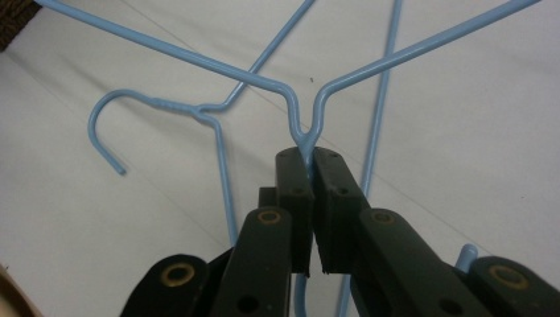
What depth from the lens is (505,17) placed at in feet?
0.597

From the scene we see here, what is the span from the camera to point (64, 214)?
19.8cm

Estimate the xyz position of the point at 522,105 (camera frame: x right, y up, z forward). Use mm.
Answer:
(145, 32, 170)

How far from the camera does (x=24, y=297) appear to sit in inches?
7.38

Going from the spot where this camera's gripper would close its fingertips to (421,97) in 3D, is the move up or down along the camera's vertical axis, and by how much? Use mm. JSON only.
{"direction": "up", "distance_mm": 45}

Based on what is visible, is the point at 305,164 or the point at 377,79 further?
the point at 377,79

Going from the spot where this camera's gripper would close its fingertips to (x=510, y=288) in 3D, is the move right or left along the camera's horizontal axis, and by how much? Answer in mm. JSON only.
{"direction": "right", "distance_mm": 32}

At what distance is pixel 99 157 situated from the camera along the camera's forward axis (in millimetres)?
203

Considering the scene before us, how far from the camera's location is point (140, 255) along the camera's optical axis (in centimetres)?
18.4

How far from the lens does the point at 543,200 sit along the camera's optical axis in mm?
158

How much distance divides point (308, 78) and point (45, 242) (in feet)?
0.693

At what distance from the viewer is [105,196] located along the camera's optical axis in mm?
196

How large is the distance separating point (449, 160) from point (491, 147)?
2.5cm

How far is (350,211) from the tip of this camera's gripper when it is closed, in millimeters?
40

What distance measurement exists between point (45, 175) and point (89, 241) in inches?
2.43

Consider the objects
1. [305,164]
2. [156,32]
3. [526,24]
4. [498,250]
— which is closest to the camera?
[305,164]

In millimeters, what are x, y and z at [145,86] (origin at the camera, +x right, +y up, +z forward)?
(-98, 52, 209)

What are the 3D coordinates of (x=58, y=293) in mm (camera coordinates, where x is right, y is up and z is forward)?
(-144, -89, 186)

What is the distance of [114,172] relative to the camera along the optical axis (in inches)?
7.83

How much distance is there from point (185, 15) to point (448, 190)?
0.715 feet

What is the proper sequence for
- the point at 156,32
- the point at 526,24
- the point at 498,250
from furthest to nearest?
the point at 156,32 > the point at 526,24 > the point at 498,250

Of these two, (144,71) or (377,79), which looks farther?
(144,71)

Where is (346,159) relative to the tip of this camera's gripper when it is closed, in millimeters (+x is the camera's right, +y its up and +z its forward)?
(33, 6, 66)

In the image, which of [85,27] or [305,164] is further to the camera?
[85,27]

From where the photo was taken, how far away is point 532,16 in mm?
180

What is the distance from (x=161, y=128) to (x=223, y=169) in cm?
5.6

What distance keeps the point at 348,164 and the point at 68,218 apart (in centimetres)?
19.3
